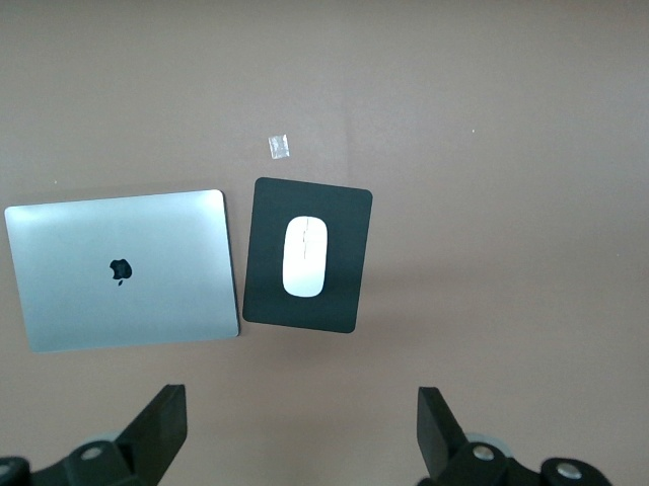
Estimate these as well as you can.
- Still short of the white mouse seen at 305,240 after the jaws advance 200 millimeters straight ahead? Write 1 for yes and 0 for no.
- 1
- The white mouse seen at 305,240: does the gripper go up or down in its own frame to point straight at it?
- up
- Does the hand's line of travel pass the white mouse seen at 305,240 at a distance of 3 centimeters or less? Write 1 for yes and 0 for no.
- 0
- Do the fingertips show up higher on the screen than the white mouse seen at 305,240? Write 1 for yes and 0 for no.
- 0
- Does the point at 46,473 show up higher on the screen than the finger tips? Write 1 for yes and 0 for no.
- 0
